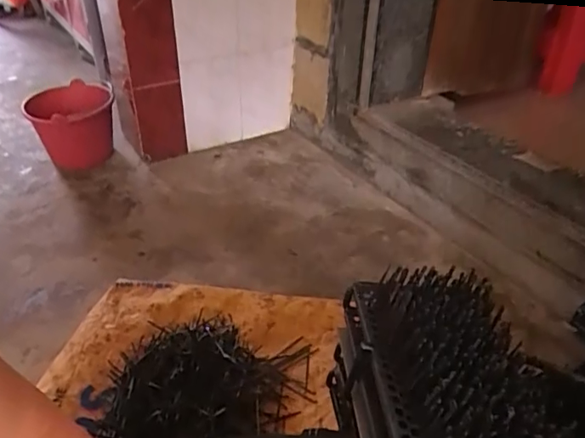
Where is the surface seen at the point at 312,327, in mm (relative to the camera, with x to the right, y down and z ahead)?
(41, 225, 1061)

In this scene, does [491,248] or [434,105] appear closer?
[491,248]

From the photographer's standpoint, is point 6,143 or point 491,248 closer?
point 491,248

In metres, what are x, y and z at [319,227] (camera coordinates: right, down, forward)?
(0.071, 0.021, 1.352)

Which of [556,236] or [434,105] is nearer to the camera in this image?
[556,236]

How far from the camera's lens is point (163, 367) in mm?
864

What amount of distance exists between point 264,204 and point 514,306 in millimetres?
719

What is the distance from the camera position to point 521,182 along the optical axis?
1.146 m

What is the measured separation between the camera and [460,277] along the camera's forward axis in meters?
0.529

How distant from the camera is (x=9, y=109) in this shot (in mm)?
2070

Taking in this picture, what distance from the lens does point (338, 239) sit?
1359 millimetres

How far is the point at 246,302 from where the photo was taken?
3.568 feet

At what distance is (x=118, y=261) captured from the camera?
131.2 cm

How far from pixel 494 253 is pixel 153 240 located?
939 mm

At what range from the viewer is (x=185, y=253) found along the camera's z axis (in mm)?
1421

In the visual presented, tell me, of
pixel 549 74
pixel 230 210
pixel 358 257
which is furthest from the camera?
pixel 549 74

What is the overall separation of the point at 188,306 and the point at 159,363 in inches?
8.36

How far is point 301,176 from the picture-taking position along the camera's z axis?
160.5 centimetres

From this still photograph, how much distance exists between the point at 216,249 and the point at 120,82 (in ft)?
2.649

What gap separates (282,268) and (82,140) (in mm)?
765

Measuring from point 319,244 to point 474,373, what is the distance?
89.0 cm

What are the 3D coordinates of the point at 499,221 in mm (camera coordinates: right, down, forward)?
(475, 7, 1174)

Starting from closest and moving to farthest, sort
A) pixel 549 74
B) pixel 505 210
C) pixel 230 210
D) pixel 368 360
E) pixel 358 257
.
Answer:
pixel 368 360, pixel 505 210, pixel 358 257, pixel 230 210, pixel 549 74
